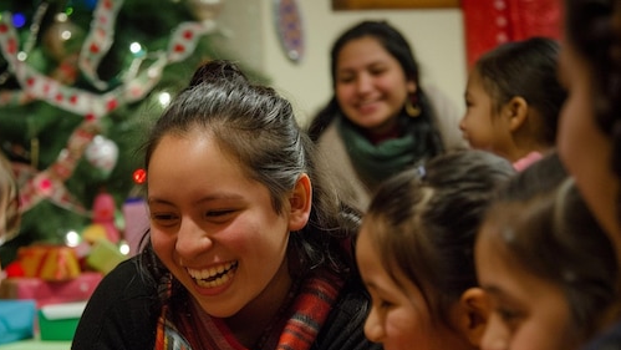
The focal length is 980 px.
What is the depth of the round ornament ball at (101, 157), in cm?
391.8
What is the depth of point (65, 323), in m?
3.125
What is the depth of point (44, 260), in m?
3.451
